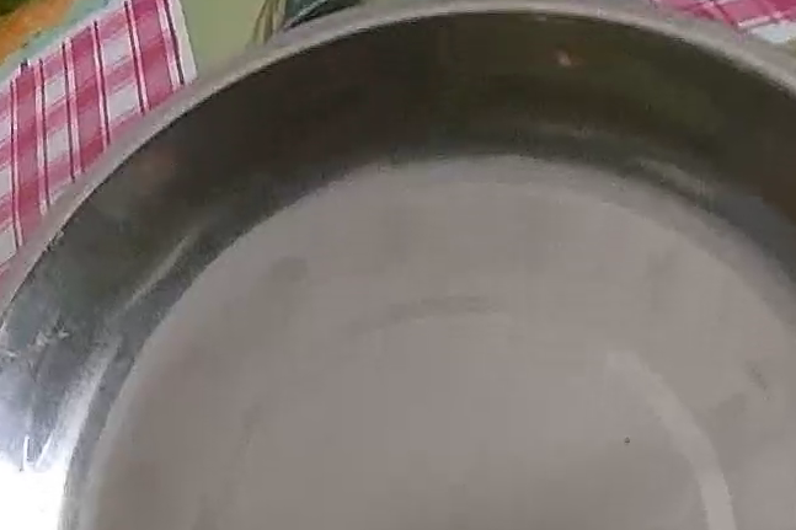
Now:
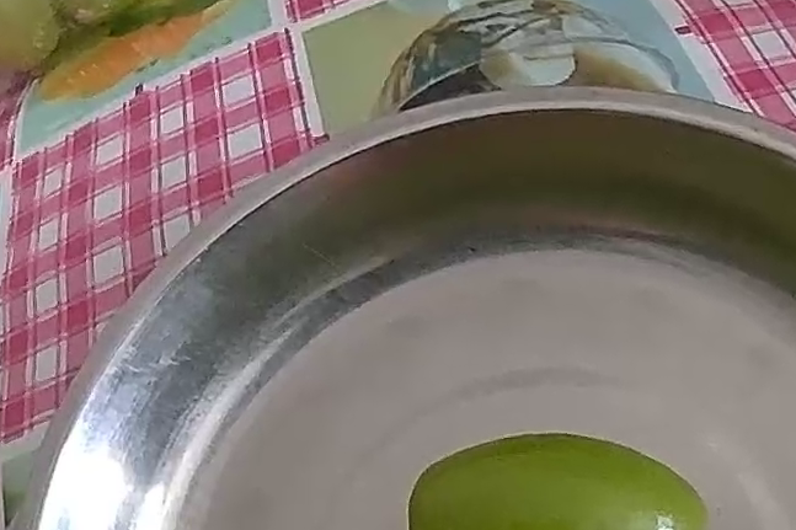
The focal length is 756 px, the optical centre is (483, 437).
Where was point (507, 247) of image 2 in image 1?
[381, 173]
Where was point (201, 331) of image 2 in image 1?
[74, 305]
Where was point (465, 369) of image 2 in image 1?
[345, 309]
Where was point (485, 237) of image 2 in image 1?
[356, 166]
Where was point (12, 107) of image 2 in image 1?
out of view
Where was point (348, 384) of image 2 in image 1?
[229, 339]
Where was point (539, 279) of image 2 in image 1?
[417, 203]
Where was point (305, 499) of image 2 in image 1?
[195, 465]
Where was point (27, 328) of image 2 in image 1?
out of view
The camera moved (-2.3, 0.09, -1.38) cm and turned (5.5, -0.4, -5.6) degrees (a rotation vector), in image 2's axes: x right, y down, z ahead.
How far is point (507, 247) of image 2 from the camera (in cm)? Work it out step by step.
Match in image 1: (381, 173)
Lens distortion: too large to triangulate
Depth ≈ 18.4 cm
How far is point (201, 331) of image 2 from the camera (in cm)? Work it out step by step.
Match in image 1: (74, 305)
Lens distortion: too large to triangulate
Depth ≈ 17.5 cm
